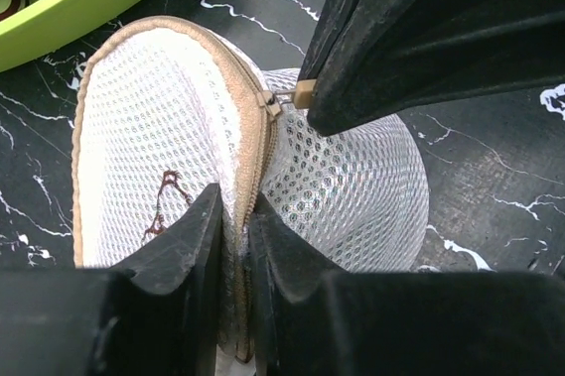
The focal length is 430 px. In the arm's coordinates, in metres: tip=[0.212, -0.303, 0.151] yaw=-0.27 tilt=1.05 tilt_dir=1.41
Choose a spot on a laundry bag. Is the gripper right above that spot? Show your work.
Laundry bag: at (188, 125)
Going straight down, the gripper lands at: (278, 205)
Offset right in the image ≈ -0.015 m
Offset up in the image ≈ 0.024 m
Image right, in the arm's axes = (cos(yaw), sin(yaw)) = (cos(-0.27), sin(-0.27)) = (0.964, -0.267)
Image up, in the arm's axes = (-sin(yaw), cos(yaw)) = (0.267, 0.964)
Move = offset right * image right + offset up * image up = -0.015 * (0.964, -0.267) + 0.024 * (0.267, 0.964) = (-0.008, 0.027) m
New position = tip + move = (0.212, -0.303) + (-0.008, 0.027) = (0.204, -0.276) m
Length of the move = sqrt((-0.008)^2 + 0.027^2) = 0.028 m
Lined up (within 0.02 m)? 0.028 >= 0.02, so no
